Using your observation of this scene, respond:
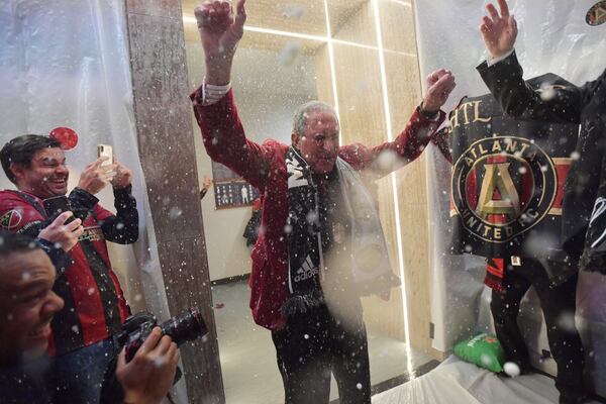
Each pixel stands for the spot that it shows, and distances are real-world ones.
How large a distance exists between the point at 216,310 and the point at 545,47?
9.16 feet

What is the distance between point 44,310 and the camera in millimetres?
473

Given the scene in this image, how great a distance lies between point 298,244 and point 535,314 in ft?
4.40

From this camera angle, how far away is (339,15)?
84.3 inches

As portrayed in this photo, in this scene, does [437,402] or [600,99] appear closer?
[600,99]

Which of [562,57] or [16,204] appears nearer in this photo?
[16,204]

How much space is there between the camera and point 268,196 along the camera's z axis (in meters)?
1.06

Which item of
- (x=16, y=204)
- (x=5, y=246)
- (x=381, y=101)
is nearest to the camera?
(x=5, y=246)

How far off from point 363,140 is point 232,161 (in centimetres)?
145

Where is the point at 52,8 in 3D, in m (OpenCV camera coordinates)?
(-0.91, -0.70, 1.20)

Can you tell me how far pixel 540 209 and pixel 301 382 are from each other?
44.1 inches

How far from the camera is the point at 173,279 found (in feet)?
4.66

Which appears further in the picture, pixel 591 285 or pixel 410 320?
pixel 410 320

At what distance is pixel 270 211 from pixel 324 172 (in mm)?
233

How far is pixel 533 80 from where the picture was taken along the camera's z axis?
1306 mm

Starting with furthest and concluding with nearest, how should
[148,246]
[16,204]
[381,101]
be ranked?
[381,101] → [148,246] → [16,204]

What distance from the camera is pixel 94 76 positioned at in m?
1.28

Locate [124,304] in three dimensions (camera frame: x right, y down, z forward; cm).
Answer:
(-66, 38, 123)

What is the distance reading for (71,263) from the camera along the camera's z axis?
972mm

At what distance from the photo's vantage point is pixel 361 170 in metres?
1.34

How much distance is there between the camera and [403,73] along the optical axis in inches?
74.9

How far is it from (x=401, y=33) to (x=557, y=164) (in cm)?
110

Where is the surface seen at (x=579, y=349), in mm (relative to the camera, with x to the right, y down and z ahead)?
(1127, 604, 1355)
